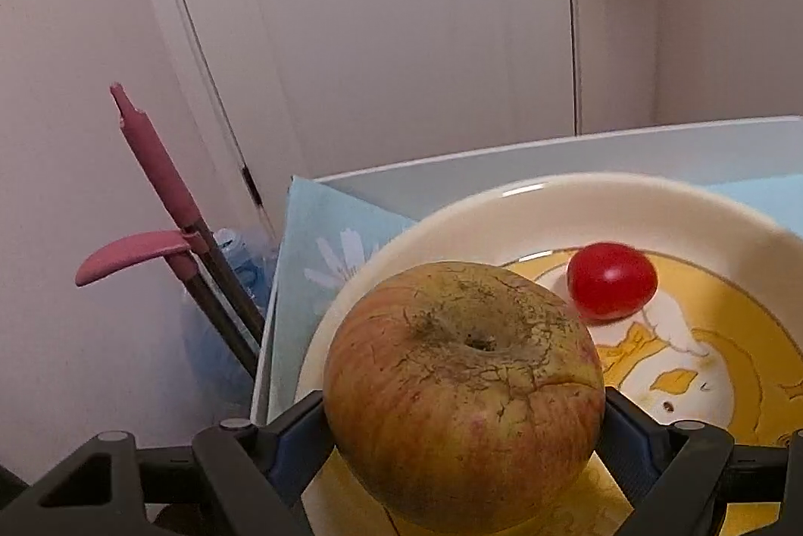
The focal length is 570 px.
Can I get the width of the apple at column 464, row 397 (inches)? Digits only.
2.5
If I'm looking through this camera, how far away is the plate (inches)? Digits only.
7.8
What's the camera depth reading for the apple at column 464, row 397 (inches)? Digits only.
4.4
